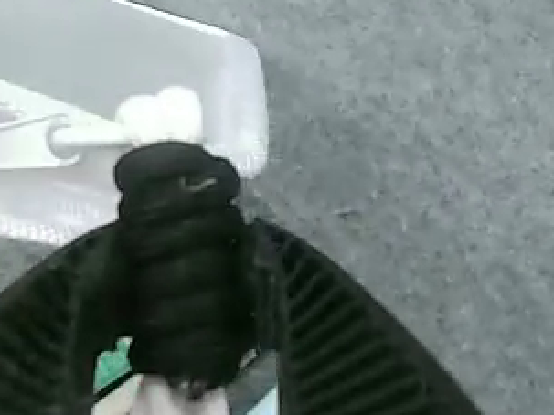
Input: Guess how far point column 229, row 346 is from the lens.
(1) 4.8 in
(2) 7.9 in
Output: (1)
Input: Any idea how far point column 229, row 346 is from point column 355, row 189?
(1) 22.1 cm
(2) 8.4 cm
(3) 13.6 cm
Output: (1)
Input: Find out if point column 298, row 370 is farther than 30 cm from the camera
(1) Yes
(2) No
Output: (2)
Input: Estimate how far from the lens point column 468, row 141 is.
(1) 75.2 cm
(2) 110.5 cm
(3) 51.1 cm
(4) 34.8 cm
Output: (4)
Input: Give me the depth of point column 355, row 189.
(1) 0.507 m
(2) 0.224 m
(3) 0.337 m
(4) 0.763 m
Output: (3)
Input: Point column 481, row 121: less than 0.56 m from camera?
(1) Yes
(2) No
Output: (1)
